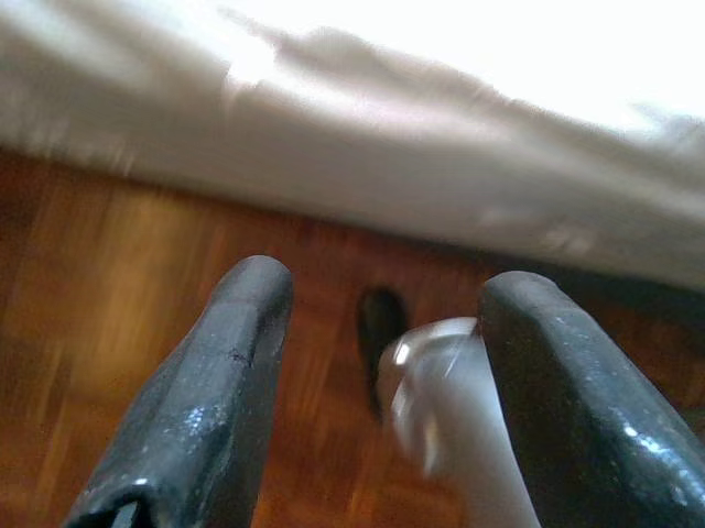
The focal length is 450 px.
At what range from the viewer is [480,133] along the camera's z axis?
268 mm

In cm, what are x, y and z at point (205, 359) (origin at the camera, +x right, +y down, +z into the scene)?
(-2.1, 1.3, 6.3)

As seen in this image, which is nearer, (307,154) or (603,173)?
(603,173)

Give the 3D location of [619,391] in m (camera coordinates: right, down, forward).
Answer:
(0.036, 0.017, 0.059)

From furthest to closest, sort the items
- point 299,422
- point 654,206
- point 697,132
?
point 299,422
point 654,206
point 697,132

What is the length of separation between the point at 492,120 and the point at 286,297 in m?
0.215

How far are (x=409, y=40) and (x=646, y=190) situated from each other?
0.568ft

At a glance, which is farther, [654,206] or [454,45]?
[654,206]

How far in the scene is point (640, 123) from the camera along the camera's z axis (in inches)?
9.64

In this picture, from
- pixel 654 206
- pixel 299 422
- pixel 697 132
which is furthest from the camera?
pixel 299 422

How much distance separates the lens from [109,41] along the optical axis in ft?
0.925

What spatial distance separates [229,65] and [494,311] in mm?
247

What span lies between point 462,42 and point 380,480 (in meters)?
0.647

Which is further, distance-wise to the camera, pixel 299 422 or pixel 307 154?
pixel 299 422

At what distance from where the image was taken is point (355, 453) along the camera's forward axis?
0.697m

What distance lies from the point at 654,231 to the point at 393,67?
0.224 metres

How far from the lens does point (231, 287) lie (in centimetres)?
8.1

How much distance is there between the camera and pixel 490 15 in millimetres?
246

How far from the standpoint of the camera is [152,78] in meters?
0.291

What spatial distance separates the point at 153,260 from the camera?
696mm

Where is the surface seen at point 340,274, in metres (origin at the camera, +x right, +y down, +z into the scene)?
(-0.018, 0.015, 0.683)

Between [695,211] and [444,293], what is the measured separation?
415mm

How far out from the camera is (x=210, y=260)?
27.14 inches
